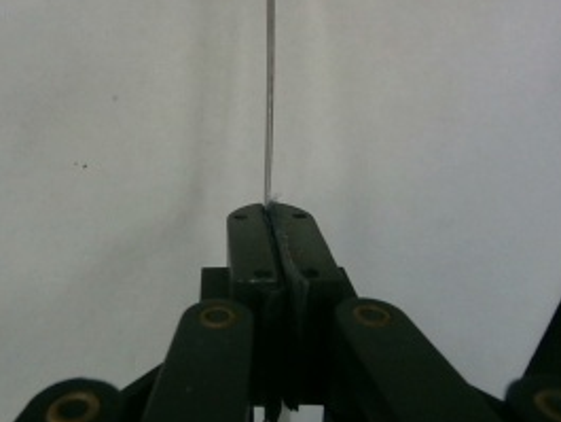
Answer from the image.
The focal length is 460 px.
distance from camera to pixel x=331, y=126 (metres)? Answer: 0.14 m
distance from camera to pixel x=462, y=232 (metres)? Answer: 0.14 m
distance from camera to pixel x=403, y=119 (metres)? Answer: 0.15 m
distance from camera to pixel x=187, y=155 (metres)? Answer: 0.13 m
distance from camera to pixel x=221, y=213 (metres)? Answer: 0.13 m
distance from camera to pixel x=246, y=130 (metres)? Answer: 0.14 m
